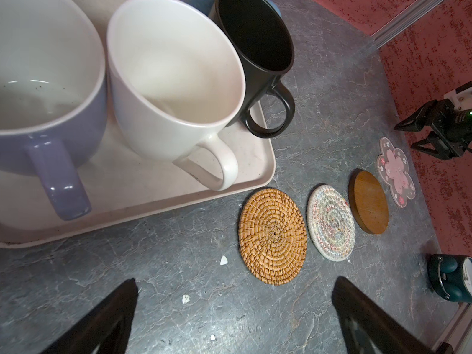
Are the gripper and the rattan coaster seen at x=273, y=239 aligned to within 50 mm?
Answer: No
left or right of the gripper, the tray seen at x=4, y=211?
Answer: Left, that's it.
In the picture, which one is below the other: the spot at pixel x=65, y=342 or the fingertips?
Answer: In the picture, the spot at pixel x=65, y=342 is below the fingertips.
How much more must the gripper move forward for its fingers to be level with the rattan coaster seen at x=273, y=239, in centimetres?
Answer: 12.3 cm ahead.
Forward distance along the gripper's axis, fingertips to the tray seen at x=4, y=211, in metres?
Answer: 0.053 m more.
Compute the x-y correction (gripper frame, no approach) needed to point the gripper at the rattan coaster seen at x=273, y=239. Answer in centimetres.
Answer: Go 4.9 cm to the right and 8.6 cm down.
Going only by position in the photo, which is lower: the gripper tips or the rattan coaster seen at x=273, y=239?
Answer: In the photo, the gripper tips appear lower than the rattan coaster seen at x=273, y=239.
